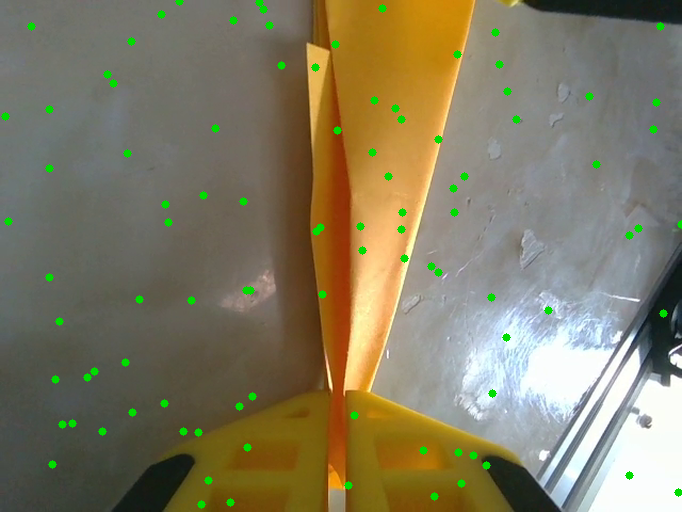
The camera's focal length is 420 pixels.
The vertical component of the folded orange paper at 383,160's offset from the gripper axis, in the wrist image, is 5.1cm up.
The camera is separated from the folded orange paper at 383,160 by 9.3cm.
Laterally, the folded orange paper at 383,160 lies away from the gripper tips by 1.0cm to the right.
